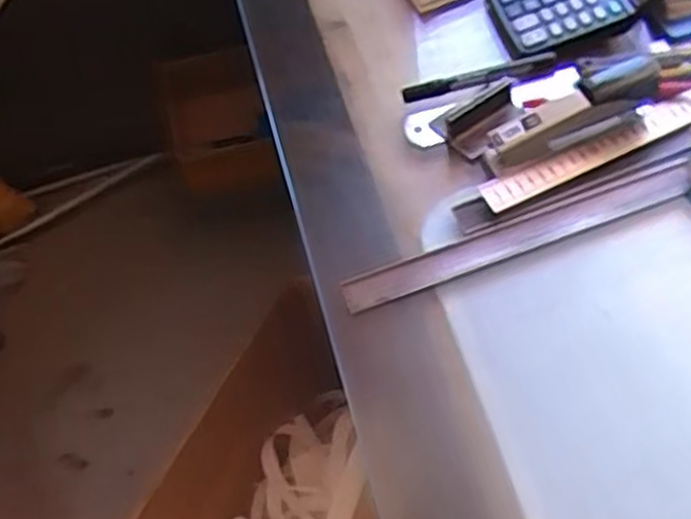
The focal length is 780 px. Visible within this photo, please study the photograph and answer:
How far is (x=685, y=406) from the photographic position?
0.514 metres

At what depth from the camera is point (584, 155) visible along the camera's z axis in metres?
0.629

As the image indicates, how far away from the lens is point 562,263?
583 mm

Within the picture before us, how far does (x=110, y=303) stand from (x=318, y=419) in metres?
0.656

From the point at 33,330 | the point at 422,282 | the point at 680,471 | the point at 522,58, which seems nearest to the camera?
the point at 680,471

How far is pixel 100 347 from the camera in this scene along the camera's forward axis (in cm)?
158.0

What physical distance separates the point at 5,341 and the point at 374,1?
1.128 meters

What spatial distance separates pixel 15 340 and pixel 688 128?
1.384m

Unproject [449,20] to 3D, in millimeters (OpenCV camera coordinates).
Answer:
(108, -248, 795)

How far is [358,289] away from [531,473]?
0.181 metres

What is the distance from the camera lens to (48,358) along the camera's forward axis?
1.583 meters

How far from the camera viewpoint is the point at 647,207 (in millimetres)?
600

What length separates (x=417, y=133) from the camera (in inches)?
26.96

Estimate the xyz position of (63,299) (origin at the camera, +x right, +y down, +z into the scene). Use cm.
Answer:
(-57.9, 8.2, 165.4)

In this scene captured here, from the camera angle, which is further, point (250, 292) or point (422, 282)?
point (250, 292)

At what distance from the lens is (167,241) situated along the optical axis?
1.704 m

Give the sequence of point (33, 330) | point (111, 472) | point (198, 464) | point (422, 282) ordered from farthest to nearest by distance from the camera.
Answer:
point (33, 330) > point (111, 472) > point (198, 464) > point (422, 282)

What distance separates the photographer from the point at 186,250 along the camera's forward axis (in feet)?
5.549

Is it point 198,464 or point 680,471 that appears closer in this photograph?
point 680,471

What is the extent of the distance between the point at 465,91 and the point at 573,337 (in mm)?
261

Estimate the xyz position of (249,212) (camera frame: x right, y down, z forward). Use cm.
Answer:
(-19.8, -9.9, 163.5)

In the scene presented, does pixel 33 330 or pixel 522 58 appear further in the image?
pixel 33 330

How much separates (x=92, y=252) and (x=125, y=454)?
1.526 feet
